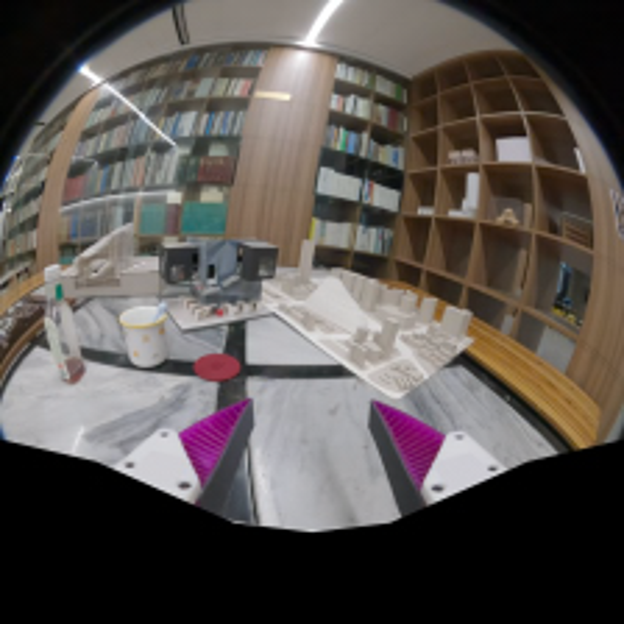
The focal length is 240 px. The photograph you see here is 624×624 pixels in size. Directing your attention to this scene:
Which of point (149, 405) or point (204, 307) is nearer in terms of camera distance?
point (149, 405)

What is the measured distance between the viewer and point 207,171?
69.95 inches

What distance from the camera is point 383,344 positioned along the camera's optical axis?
21.44 inches

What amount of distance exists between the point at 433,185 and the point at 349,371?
2577 millimetres

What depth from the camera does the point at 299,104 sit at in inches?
66.89

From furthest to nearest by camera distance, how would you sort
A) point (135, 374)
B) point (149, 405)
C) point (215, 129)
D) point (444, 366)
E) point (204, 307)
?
point (215, 129)
point (204, 307)
point (444, 366)
point (135, 374)
point (149, 405)

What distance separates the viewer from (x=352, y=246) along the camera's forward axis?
2332mm

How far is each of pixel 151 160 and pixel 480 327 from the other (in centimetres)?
298.1

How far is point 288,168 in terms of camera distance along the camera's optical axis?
6.346 ft

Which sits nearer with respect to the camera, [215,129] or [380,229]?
[215,129]

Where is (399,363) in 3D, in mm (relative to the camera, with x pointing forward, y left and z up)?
(533, -203, -121)

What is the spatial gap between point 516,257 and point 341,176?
1.823m

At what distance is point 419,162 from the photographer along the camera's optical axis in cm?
212.4

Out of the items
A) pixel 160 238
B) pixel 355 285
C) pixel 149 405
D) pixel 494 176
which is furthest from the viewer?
pixel 160 238

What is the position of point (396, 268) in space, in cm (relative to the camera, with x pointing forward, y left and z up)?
(255.7, -93.2, 46.9)

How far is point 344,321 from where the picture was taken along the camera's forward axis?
0.694m

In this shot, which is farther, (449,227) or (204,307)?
(449,227)

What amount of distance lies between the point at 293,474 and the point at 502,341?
4.434ft

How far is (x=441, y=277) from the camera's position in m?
2.281

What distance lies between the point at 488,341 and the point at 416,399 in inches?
36.34

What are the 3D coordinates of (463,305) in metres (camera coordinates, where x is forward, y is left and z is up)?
(1.561, -1.124, 0.046)

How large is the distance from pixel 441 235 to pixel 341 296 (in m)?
1.754

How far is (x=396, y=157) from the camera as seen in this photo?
2.117 m
